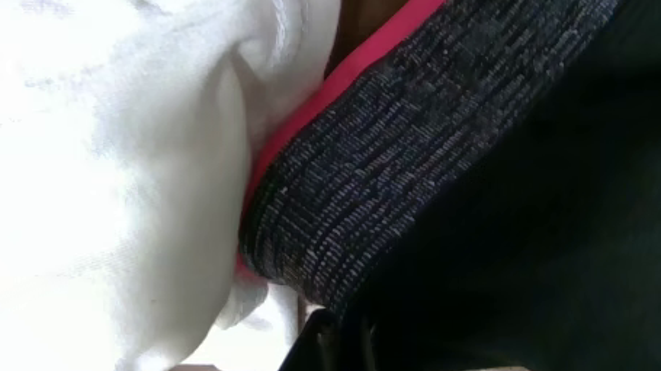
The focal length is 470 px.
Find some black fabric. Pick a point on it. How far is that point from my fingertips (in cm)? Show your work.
Where the fingertips would meet: at (345, 333), depth ≈ 9.5 cm
Black fabric: at (429, 108), depth ≈ 12.9 cm
Ahead = object depth - fingertip depth = 12.9 - 9.5 = 3.4 cm
Right of the fingertips ≈ 2.2 cm
Down from the fingertips ≈ -4.9 cm
Straight-line distance = sqrt(ahead^2 + right^2 + down^2) = sqrt(3.4^2 + 2.2^2 + (-4.9)^2) = 6.4 cm
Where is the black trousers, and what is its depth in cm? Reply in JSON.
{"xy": [603, 266], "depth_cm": 15.8}
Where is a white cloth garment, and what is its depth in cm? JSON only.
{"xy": [109, 29], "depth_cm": 9.8}
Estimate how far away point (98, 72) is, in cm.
9.7
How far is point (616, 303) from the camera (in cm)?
15.9
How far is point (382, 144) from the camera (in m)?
0.127
